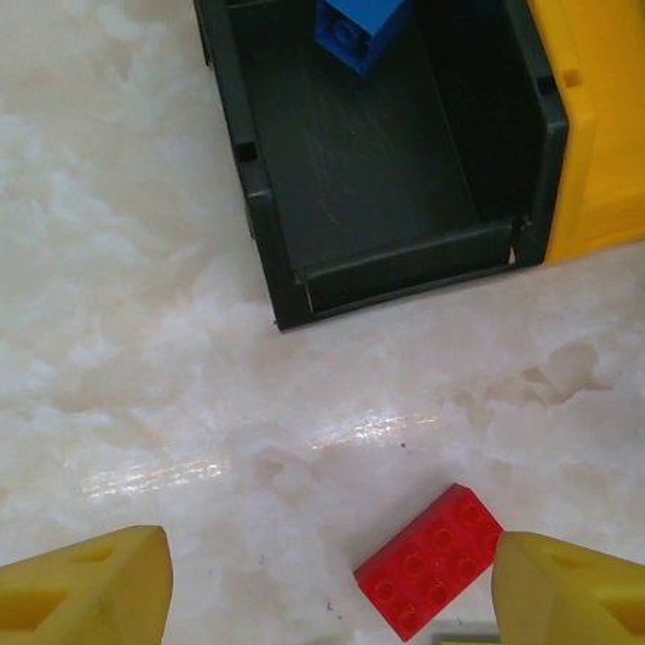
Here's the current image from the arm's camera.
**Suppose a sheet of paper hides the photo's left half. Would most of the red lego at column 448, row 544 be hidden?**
no

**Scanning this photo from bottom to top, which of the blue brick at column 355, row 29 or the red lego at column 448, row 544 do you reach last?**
the blue brick

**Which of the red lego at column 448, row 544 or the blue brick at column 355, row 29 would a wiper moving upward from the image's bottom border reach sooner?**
the red lego

